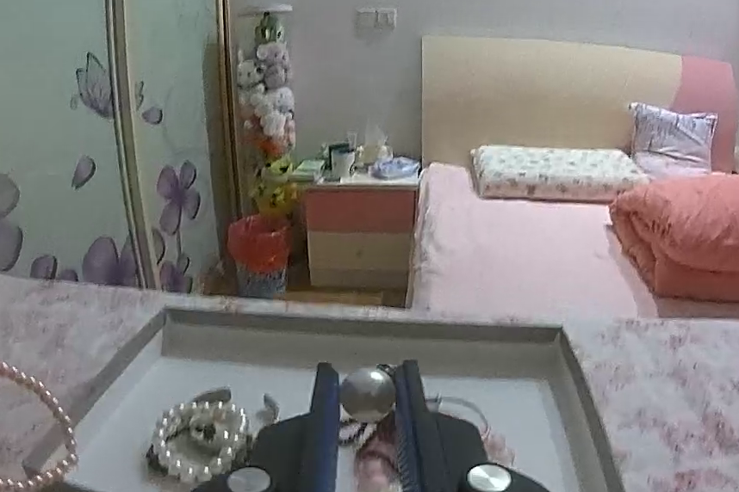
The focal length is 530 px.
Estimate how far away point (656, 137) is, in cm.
194.3
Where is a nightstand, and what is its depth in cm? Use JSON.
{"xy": [357, 219], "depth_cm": 208.3}
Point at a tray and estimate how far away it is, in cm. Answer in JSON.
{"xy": [520, 374], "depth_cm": 37.6}
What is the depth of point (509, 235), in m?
1.499
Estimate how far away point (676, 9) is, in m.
1.904
